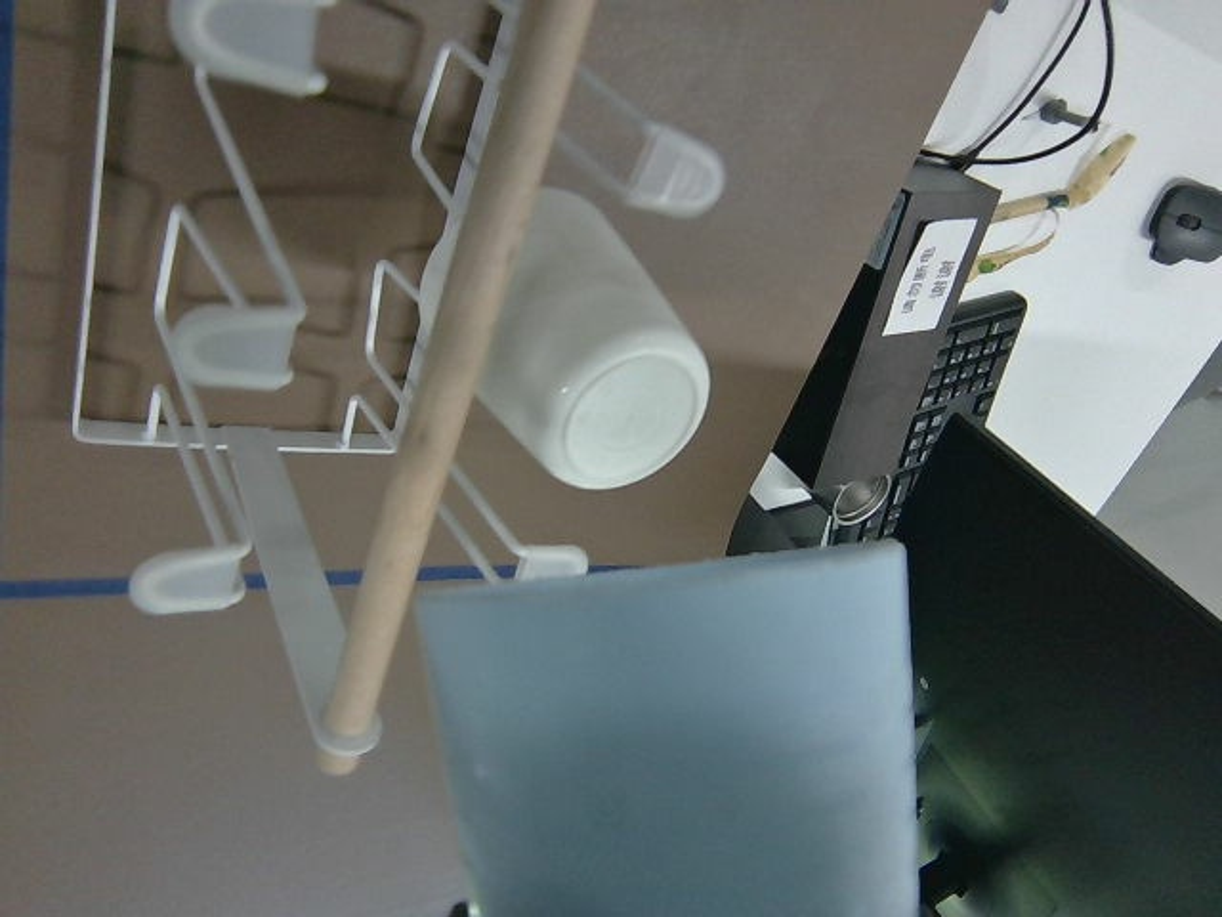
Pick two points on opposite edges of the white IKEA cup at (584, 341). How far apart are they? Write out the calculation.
Real span ≈ 6.2 cm
Endpoints: (493, 413), (656, 286)
Apparent span = √((656 - 493)² + (413 - 286)²) = 207 px
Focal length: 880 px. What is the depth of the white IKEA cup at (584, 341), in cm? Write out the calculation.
Depth = focal length · real span / apparent span = 880 · 6.2 / 207 = 26.4 cm
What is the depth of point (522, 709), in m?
0.110
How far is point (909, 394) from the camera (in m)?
0.647
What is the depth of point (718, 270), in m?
0.451
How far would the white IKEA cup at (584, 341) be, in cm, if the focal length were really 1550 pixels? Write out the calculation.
Depth = focal length · real span / apparent span = 1550 · 6.2 / 207 = 46.4 cm
